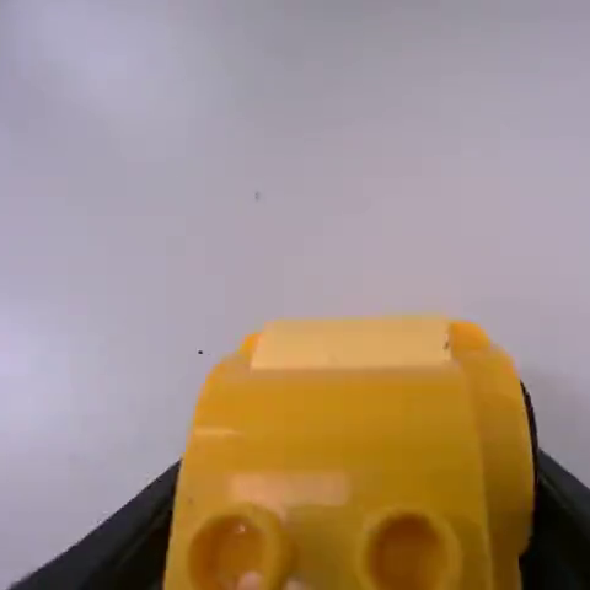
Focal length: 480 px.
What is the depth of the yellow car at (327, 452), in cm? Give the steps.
Actual size: about 5.0 cm
Edges: (184, 452), (532, 452)
Size in pixels = 532 - 184 = 348 px
Depth = focal length * actual size / size in pixels = 480 * 5.0 / 348 = 6.9 cm
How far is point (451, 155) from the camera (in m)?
0.142
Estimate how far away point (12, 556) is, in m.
0.105
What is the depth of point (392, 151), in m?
0.145
